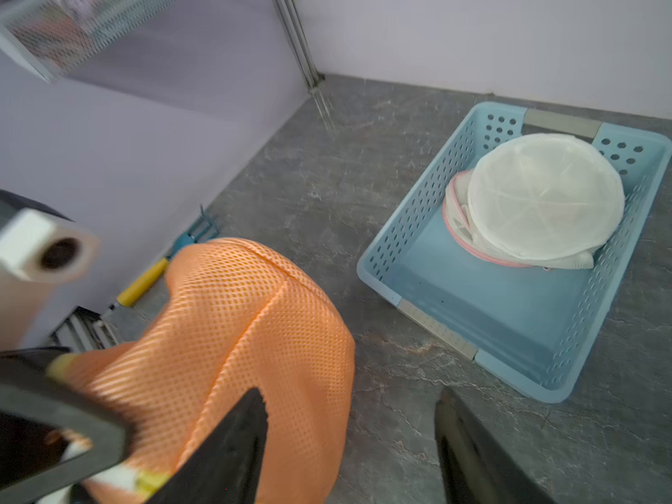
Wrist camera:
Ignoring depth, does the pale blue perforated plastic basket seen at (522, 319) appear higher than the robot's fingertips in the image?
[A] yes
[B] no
A
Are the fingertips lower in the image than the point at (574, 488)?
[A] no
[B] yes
A
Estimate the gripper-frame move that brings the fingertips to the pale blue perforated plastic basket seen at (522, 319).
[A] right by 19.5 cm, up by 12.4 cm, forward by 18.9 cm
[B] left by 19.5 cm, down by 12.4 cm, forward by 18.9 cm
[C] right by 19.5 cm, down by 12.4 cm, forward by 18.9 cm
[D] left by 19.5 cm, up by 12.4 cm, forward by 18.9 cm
C
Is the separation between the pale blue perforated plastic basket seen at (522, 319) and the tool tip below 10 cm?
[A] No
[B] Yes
A
